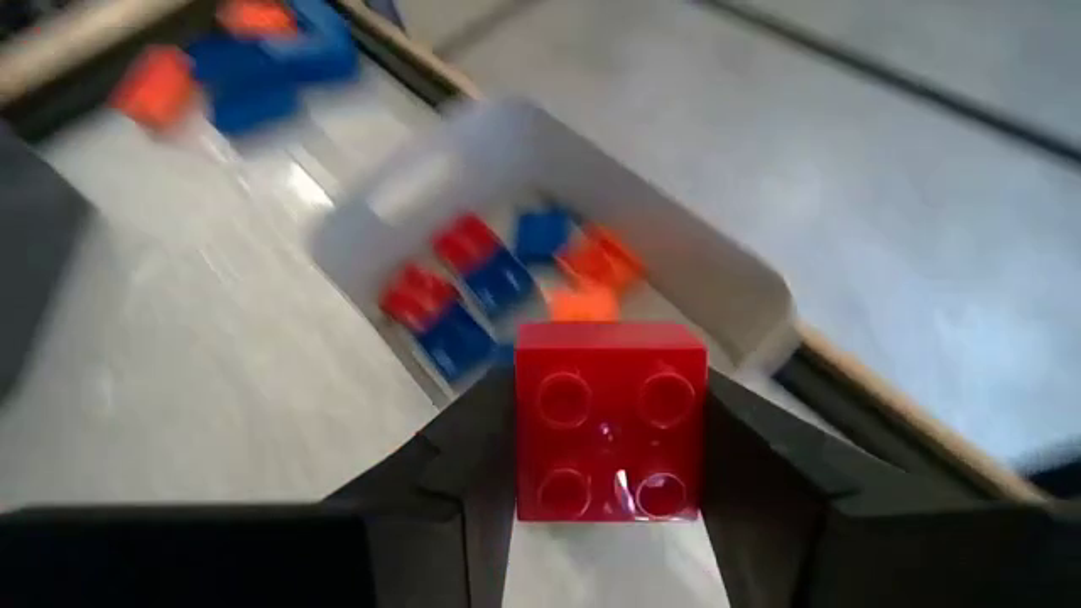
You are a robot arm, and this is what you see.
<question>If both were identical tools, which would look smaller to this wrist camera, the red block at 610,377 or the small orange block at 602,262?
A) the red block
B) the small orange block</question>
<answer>B)</answer>
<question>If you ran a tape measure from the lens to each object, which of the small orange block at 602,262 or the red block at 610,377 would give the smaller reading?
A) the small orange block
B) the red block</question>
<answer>B)</answer>
